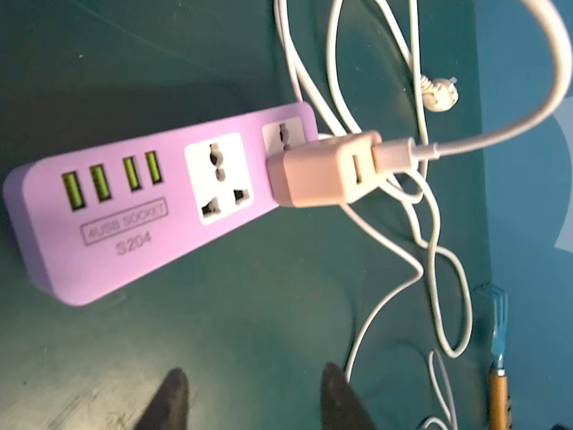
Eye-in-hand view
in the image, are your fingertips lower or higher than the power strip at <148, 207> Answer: lower
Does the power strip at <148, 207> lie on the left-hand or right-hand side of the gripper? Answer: left
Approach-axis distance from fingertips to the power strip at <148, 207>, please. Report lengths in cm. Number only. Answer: 5.5
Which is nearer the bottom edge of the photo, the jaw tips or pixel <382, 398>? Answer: pixel <382, 398>
